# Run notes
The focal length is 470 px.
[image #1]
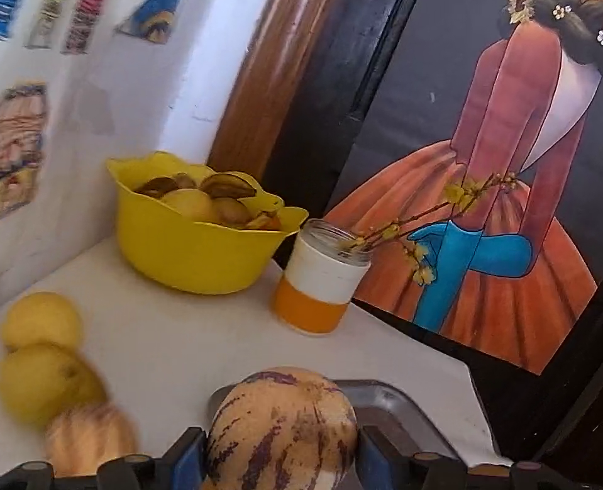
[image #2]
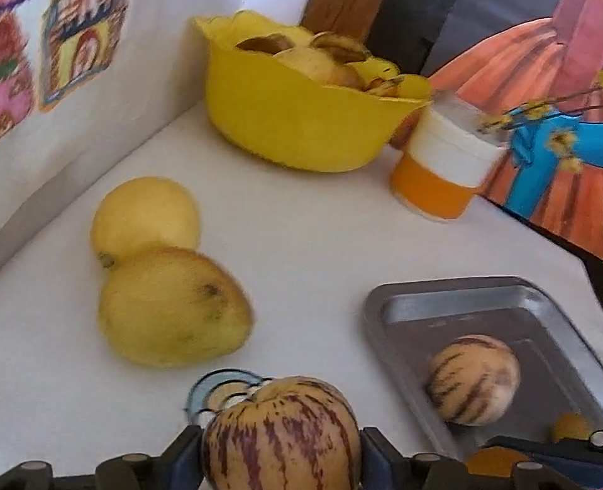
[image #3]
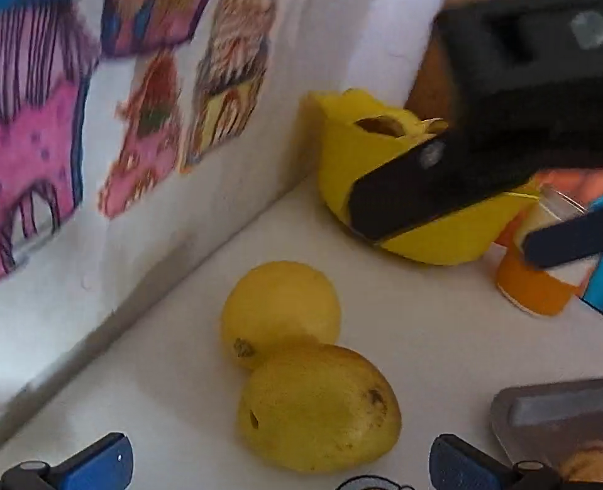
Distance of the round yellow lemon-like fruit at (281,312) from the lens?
19.0 cm

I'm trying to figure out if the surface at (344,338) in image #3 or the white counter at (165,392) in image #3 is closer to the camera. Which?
the white counter at (165,392) in image #3

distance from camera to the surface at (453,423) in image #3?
22.6 cm

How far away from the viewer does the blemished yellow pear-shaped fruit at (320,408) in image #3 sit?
15.0 cm

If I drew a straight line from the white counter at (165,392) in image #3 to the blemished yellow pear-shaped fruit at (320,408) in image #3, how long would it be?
7.1 cm

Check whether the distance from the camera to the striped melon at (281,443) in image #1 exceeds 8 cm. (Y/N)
Y

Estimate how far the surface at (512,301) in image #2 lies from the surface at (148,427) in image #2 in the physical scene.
28.4 cm

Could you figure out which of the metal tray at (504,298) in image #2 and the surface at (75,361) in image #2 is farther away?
the metal tray at (504,298) in image #2

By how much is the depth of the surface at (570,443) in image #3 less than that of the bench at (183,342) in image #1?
13.8 cm

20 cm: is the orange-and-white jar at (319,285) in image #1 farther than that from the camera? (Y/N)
Y

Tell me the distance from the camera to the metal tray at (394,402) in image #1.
39.2 cm

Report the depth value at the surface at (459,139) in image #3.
9.4 cm

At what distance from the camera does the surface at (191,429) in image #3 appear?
17.0 cm

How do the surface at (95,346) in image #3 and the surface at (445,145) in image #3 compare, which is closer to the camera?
the surface at (445,145) in image #3

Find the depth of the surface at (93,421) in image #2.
16.0 cm

